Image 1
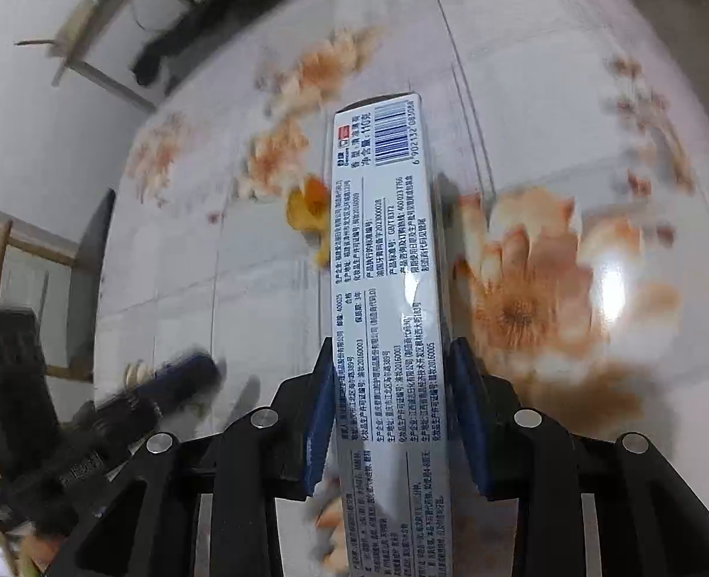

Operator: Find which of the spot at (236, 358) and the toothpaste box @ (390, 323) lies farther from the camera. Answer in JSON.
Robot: {"value": "spot at (236, 358)"}
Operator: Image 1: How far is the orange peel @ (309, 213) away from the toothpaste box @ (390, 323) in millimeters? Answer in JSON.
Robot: {"value_mm": 112}
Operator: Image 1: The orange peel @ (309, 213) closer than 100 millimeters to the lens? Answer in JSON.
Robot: {"value": false}
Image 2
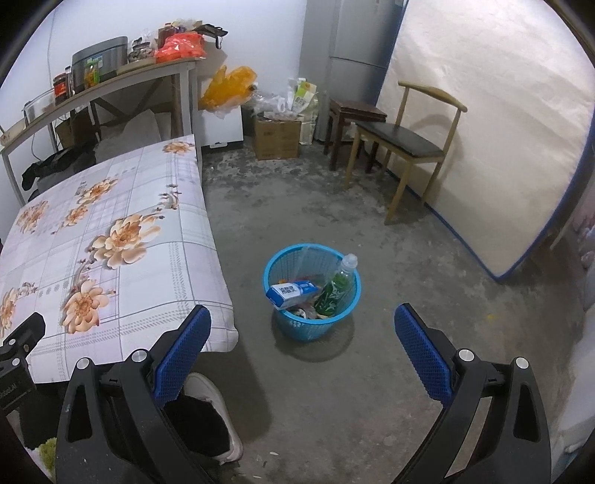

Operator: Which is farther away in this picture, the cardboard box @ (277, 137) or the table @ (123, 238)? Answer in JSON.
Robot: {"value": "cardboard box"}
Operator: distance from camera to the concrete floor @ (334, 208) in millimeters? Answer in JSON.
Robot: {"value_mm": 1150}
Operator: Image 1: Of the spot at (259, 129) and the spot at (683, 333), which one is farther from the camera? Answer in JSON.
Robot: {"value": "spot at (259, 129)"}
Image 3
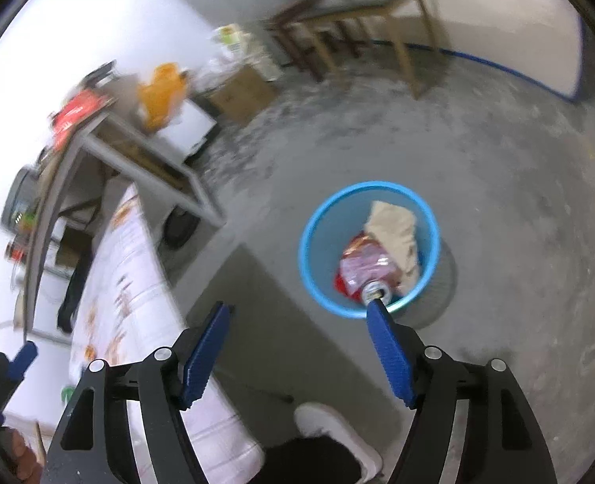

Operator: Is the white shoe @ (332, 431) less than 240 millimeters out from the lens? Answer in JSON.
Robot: {"value": false}
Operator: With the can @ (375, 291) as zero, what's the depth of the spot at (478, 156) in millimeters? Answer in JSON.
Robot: {"value_mm": 80}
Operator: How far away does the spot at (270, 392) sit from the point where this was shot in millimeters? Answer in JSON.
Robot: {"value_mm": 593}
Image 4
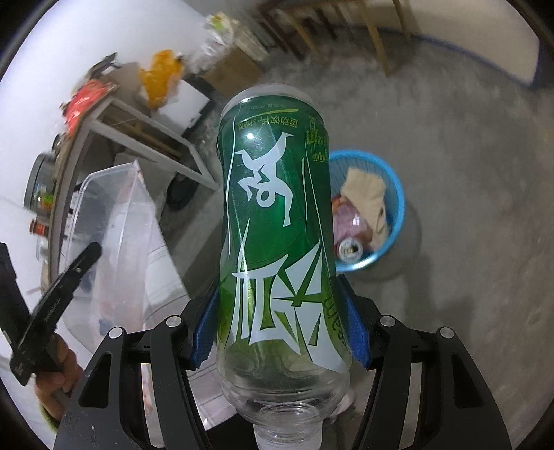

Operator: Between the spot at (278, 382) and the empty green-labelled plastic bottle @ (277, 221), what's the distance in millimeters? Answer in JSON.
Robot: {"value_mm": 68}
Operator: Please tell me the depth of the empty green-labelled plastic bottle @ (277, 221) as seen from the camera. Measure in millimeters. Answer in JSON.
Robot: {"value_mm": 91}
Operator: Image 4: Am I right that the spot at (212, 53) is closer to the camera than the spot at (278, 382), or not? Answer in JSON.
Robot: {"value": false}
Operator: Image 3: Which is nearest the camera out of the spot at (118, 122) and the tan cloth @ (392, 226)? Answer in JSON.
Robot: {"value": "tan cloth @ (392, 226)"}
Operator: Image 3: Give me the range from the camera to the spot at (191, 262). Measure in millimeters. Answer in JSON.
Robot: {"value_mm": 1008}
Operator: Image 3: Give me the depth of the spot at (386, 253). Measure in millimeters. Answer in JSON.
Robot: {"value_mm": 441}
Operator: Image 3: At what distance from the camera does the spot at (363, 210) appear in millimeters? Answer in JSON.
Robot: {"value_mm": 471}
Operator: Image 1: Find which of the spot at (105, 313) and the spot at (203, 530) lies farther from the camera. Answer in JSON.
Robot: {"value": "spot at (105, 313)"}
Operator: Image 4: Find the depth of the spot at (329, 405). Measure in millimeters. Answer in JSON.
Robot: {"value_mm": 70}
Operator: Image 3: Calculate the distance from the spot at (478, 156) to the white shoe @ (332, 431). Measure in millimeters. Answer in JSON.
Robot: {"value_mm": 794}
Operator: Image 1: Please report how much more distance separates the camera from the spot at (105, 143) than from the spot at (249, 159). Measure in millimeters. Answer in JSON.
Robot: {"value_mm": 793}
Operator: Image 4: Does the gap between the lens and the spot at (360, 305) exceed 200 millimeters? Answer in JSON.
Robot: {"value": false}
